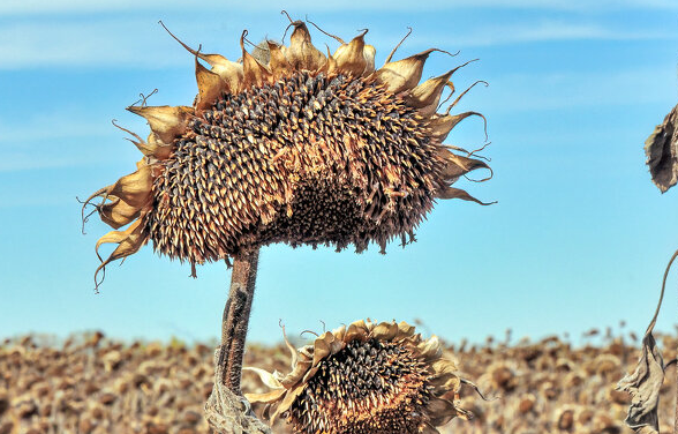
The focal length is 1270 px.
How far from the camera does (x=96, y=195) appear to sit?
3.40 m

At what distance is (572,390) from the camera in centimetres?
1423

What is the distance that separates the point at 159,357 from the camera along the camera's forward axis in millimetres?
15287

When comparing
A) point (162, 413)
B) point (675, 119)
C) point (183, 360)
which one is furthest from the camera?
point (183, 360)

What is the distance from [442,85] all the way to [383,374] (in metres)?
0.88

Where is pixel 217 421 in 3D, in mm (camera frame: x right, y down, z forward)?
(-303, 510, 3209)

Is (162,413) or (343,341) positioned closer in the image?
(343,341)

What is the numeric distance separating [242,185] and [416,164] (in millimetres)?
479

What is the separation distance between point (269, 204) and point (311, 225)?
199mm

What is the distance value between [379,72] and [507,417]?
9438 mm

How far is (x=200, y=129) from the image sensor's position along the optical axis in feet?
11.1

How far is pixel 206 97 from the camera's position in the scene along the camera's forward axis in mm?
3351

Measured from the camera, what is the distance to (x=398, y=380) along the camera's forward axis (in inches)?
147

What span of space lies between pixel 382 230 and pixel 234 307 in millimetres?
456

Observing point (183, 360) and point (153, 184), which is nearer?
point (153, 184)

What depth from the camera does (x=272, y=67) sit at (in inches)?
133

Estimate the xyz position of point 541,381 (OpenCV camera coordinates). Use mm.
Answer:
(2084, 1687, 13098)

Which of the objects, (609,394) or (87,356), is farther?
(87,356)

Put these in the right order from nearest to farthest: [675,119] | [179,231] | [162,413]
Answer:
[179,231] < [675,119] < [162,413]

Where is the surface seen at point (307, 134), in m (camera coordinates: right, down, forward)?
(-0.08, -0.22, 3.30)

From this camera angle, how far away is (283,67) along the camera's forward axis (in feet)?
11.1

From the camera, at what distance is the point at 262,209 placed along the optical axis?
129 inches

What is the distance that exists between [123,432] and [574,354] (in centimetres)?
597
